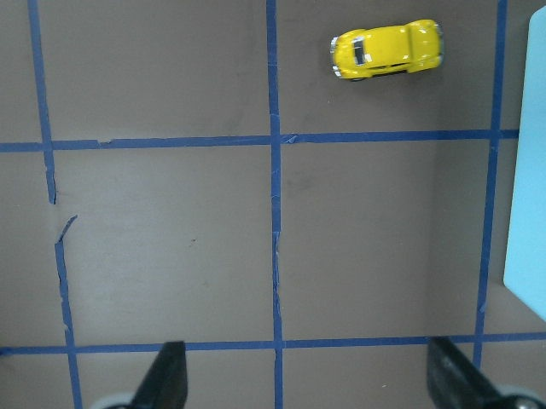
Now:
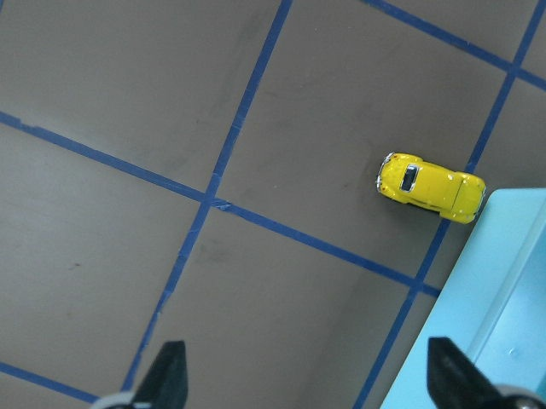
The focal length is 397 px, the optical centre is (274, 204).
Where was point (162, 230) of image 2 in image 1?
[249, 182]
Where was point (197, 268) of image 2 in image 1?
[291, 202]
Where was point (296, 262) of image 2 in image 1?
[374, 160]
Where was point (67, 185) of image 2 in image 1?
[157, 177]
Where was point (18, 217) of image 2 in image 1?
[131, 221]
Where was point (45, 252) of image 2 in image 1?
[164, 240]
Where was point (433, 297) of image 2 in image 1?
[515, 140]
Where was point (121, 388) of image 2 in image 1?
[273, 328]
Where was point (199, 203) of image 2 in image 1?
[269, 145]
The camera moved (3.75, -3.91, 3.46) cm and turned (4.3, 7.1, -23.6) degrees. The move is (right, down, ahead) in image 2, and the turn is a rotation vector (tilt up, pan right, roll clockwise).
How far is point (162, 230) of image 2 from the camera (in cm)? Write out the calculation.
In image 1: (249, 182)
Lens distortion: small
Corrected for the turn = (249, 182) rotated by (-4.3, -7.1, 23.6) degrees = (205, 193)
Disparity in x = 205 − 162 = 43 px
Pixels from centre = 205 − 274 = -69 px
Depth = (focal length × move right − pixels from centre × move ahead) ÷ disparity = (397 × 3.75 − (-69) × 3.46) ÷ 43 = (1488.75 − (-238.74)) ÷ 43 = 1727.49 ÷ 43 = 40.2 cm
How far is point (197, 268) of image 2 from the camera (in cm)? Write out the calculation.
In image 1: (291, 202)
Lens distortion: small
Corrected for the turn = (291, 202) rotated by (-4.3, -7.1, 23.6) degrees = (236, 228)
Disparity in y = 228 − 268 = -40 px
Pixels from centre = 228 − 204 = 24 px
Depth = (focal length × move down − pixels from centre × move ahead) ÷ disparity = (397 × (-3.91) − 24 × 3.46) ÷ (-40) = (-1552.27 − 83.04) ÷ (-40) = -1635.31 ÷ (-40) = 40.9 cm
